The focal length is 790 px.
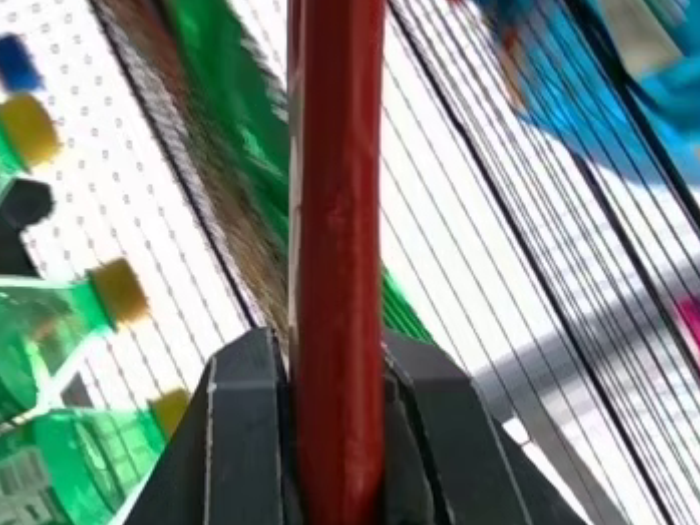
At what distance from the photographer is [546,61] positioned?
0.324 metres

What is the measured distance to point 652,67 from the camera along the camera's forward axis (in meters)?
0.267

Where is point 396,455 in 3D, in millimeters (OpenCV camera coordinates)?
(4, 18, 74)

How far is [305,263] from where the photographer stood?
0.066 meters

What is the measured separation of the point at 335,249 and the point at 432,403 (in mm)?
21

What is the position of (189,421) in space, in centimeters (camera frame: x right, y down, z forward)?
(-1.5, 1.5, 7.5)

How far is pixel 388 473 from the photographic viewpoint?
0.072 m

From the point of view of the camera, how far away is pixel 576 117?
0.324 meters

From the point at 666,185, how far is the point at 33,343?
24.1cm

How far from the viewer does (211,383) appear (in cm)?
7.9

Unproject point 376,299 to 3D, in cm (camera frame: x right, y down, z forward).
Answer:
(0.2, 0.3, 6.7)

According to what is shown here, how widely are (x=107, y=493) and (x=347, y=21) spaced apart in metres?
0.270

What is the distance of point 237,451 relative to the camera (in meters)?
0.070

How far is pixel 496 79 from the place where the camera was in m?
0.377

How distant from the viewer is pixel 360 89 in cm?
6.7
